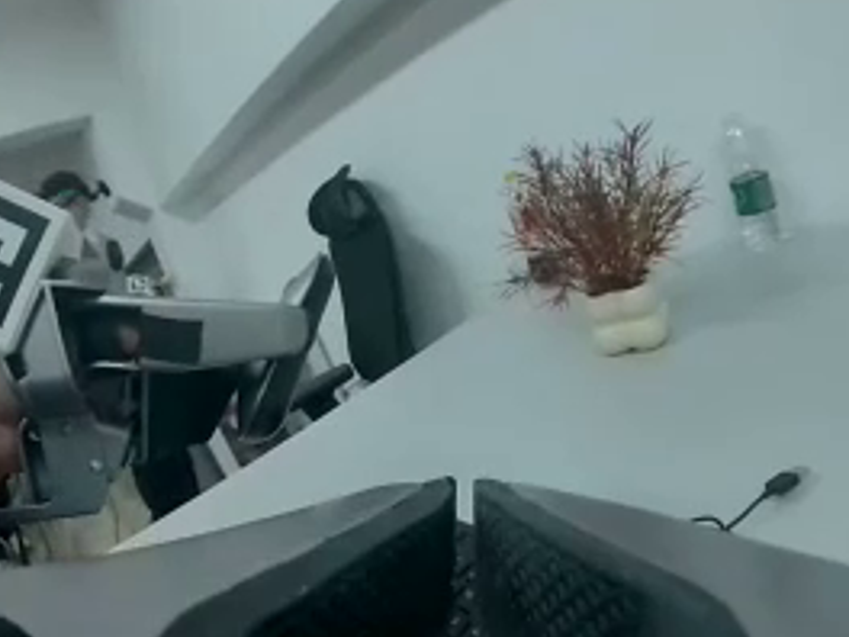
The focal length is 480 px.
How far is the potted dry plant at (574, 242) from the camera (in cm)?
56.9
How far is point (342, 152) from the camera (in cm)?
140.7
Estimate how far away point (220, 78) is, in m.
1.456
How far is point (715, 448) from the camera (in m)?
0.345
